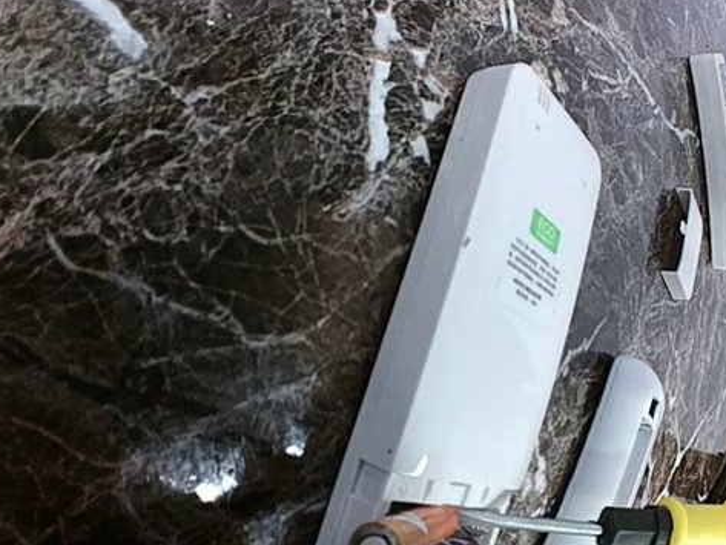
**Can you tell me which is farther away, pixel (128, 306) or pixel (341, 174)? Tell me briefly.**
That's pixel (341, 174).

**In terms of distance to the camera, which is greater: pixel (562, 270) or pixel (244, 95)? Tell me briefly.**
Pixel (562, 270), it's more distant.

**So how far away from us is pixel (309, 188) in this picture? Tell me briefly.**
I'd estimate 10.2 cm.

